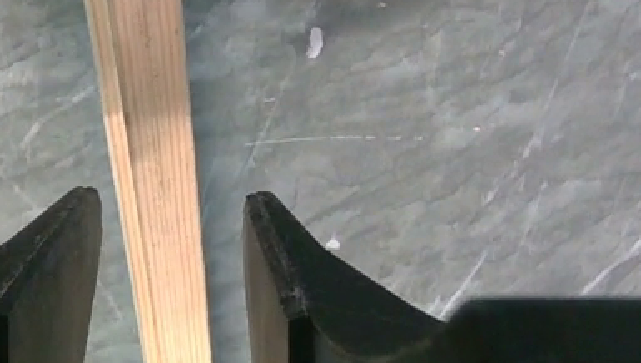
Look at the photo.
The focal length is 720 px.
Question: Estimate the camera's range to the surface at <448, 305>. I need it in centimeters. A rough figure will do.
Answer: Estimated at 25cm.

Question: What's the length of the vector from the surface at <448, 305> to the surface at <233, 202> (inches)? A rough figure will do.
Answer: The distance is about 4in.

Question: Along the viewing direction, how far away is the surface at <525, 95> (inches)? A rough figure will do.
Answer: The camera is 8in from the surface at <525, 95>.

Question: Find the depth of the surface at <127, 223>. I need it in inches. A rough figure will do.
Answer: Approximately 7in.

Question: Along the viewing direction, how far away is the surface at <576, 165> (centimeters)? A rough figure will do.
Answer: It's 23cm away.

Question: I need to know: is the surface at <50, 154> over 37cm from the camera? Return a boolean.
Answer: false

